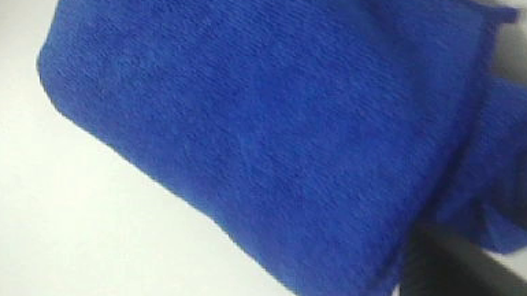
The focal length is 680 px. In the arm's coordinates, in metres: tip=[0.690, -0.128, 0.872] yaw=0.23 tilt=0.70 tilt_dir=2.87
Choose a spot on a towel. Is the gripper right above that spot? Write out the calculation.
Towel: at (264, 36)
Going straight down, the gripper lands at: (367, 199)
Error right in the picture ≈ -0.033 m
Error up in the picture ≈ 0.046 m
Picture right, in the arm's axes = (cos(yaw), sin(yaw)) = (cos(0.23), sin(0.23)) = (0.974, 0.228)
Picture up, in the arm's axes = (-sin(yaw), cos(yaw)) = (-0.228, 0.974)
Move = error right × picture right + error up × picture up = -0.033 × (0.974, 0.228) + 0.046 × (-0.228, 0.974) = (-0.043, 0.037) m
Goal = tip + move = (0.690, -0.128) + (-0.043, 0.037) = (0.647, -0.091) m
Distance to move = √((-0.043)² + 0.037²) = 0.057 m
Lined up (within 0.02 m)? 0.057 ≥ 0.02, so no
